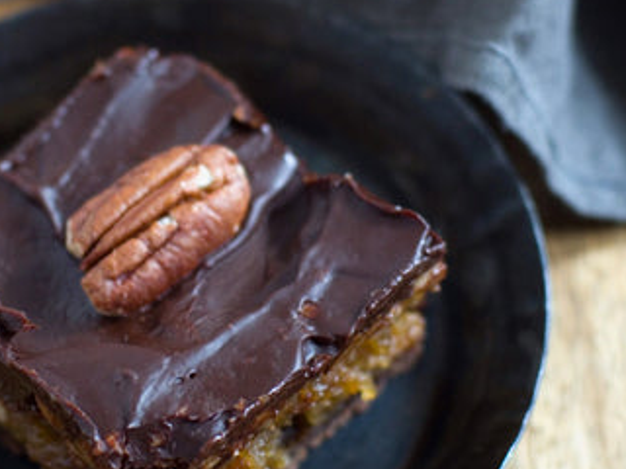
the pecan half vs the point at <376, 163> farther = point at <376, 163>
distance from the pecan half at <157, 225> to the dessert slice at <157, 296> (millimeters) = 12
the dessert slice at <157, 296> depth from viewpoint (millimeters) = 313
the point at <550, 413> camera range (millimeters) = 339
which nearer the point at <36, 51> or the point at <188, 460> = point at <188, 460>
